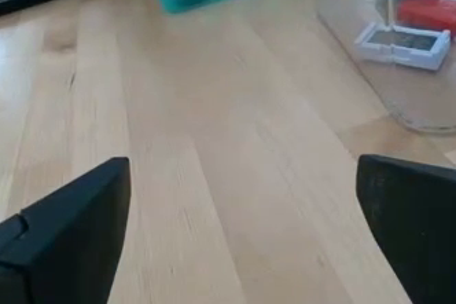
Relative to my fingers, the red block is on my right.
The gripper's remaining advance to be level with the red block is 278mm.
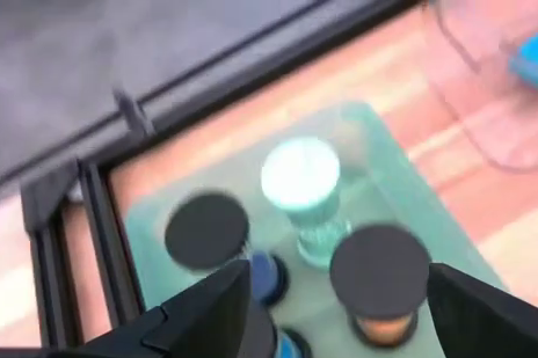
Relative to my fingers, the black lid located at column 380, row 262 is on my right.
The gripper's remaining advance to be level with the black lid located at column 380, row 262 is 58mm.
